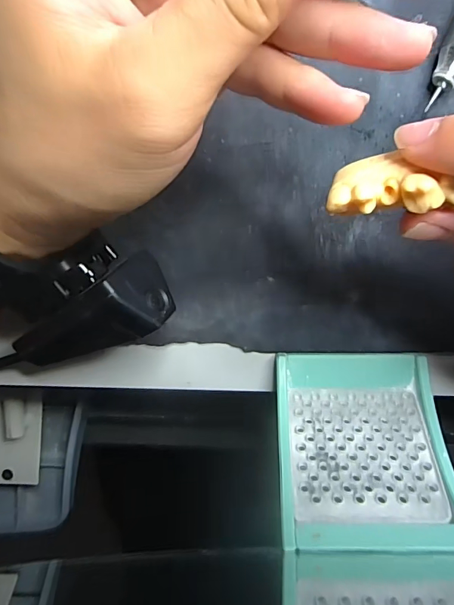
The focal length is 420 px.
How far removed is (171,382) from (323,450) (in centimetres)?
8.5

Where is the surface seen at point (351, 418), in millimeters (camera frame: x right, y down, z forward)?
(60, 55, 198)

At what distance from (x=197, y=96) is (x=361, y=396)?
162 millimetres

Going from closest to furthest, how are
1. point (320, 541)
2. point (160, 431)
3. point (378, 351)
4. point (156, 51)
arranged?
1. point (156, 51)
2. point (320, 541)
3. point (378, 351)
4. point (160, 431)

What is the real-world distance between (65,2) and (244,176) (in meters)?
0.122

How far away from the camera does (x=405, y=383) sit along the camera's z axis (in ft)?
0.679

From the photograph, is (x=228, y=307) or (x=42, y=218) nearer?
(x=42, y=218)

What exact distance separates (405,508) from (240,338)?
0.343 feet

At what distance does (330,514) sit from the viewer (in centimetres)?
16.7

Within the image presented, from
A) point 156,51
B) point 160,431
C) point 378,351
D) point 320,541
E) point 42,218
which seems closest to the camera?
point 156,51

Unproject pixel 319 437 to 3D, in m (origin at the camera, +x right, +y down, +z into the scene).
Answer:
(0.043, 0.062, 0.193)

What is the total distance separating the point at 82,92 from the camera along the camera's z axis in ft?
0.323

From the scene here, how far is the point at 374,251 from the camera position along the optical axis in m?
0.208

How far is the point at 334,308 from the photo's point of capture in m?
0.213

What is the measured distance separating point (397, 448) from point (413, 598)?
0.180 feet

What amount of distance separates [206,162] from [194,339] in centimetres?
9.0

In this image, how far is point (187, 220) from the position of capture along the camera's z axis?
21.5 cm

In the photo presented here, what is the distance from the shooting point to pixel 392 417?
0.196 metres

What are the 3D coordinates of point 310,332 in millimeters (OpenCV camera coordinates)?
(43, 15, 215)

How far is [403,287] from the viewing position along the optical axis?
20.8cm

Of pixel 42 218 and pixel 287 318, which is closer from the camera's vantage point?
pixel 42 218

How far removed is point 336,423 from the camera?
197mm
